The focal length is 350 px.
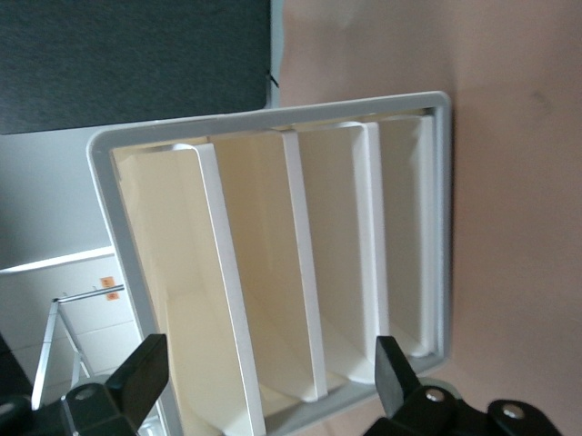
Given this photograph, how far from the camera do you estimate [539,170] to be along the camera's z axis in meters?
0.255

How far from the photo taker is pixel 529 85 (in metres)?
0.250

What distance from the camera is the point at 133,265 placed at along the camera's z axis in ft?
0.779

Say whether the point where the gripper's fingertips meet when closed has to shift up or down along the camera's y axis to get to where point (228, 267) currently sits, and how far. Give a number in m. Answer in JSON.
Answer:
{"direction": "up", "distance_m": 0.029}

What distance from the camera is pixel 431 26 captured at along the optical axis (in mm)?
322

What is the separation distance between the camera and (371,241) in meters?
0.318

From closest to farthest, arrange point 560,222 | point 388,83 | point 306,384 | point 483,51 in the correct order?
point 560,222 < point 483,51 < point 306,384 < point 388,83

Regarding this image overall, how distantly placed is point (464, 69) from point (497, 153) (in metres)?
0.078

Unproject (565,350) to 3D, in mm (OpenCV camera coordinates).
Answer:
(203, 96, 262)

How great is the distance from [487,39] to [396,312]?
27.6cm

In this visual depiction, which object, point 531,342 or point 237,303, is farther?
point 531,342

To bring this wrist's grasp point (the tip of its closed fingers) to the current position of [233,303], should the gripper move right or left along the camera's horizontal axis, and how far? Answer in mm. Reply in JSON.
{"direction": "left", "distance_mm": 35}

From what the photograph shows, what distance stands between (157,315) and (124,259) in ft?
0.172

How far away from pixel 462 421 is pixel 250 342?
19.7 centimetres

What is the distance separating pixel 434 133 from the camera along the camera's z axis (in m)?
0.323

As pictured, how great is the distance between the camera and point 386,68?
0.390m

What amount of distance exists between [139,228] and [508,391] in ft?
1.138

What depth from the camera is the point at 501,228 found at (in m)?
0.294

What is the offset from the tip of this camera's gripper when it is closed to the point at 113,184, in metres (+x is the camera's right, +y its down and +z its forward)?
(-0.104, -0.086, 0.057)

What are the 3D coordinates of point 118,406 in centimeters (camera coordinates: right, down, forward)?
(-5.4, 5.7, 10.8)

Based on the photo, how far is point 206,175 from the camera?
0.237m

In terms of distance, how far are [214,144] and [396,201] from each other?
19.1 cm

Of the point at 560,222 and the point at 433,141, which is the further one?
the point at 433,141

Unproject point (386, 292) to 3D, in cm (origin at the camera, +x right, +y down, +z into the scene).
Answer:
(8.5, 6.5, 32.6)

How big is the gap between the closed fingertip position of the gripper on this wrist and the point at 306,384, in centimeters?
20.4

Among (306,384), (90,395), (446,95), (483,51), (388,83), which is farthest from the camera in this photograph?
(388,83)

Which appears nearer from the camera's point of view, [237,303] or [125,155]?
[125,155]
